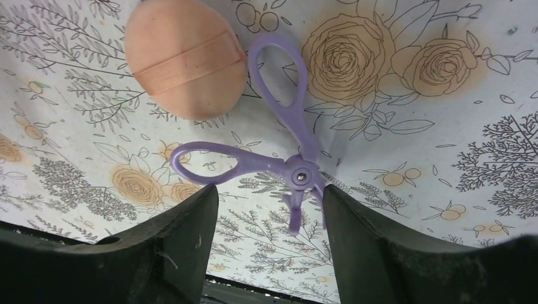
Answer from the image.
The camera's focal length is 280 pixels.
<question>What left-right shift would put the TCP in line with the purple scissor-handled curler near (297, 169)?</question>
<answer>right by 1.5 centimeters</answer>
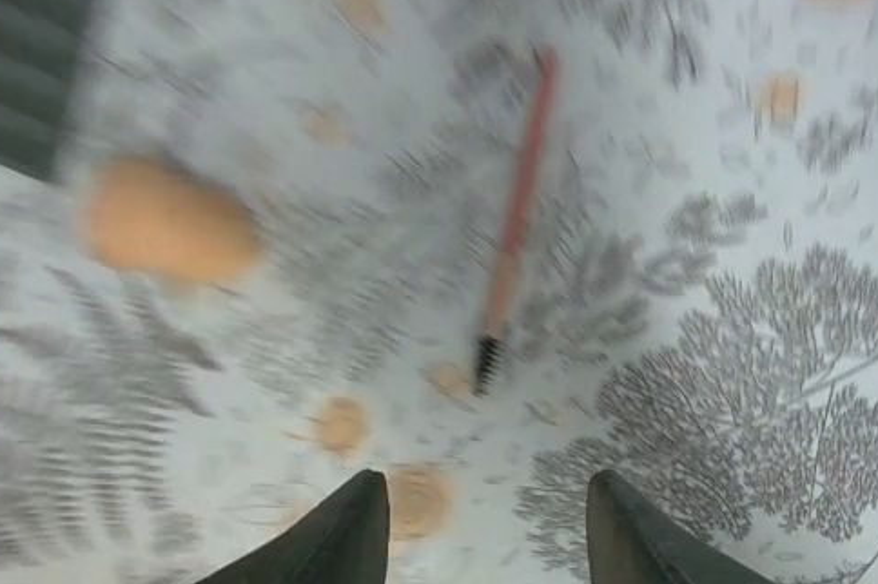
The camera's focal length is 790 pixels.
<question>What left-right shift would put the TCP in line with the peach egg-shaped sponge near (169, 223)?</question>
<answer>left by 10.2 centimeters</answer>
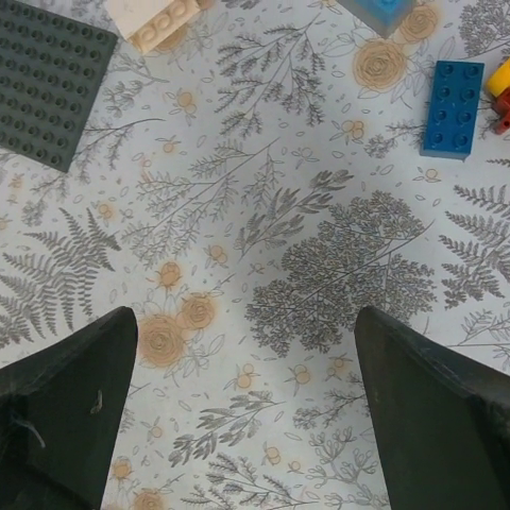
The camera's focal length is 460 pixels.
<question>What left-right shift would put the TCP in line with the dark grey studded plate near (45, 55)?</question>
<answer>left by 18.1 centimeters</answer>
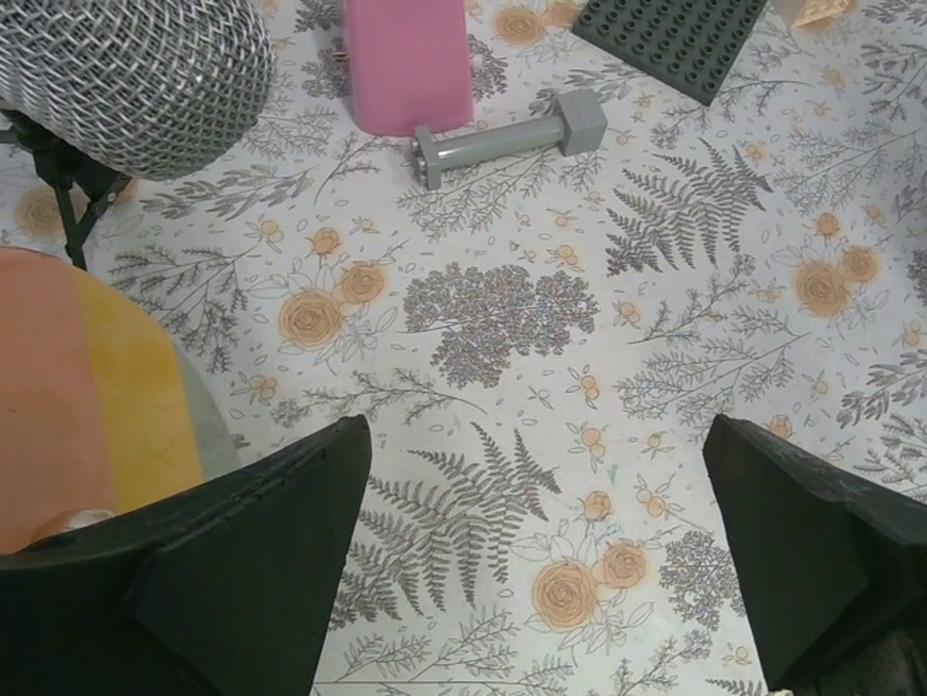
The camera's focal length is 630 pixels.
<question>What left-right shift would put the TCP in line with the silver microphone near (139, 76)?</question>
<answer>left by 6.4 centimeters</answer>
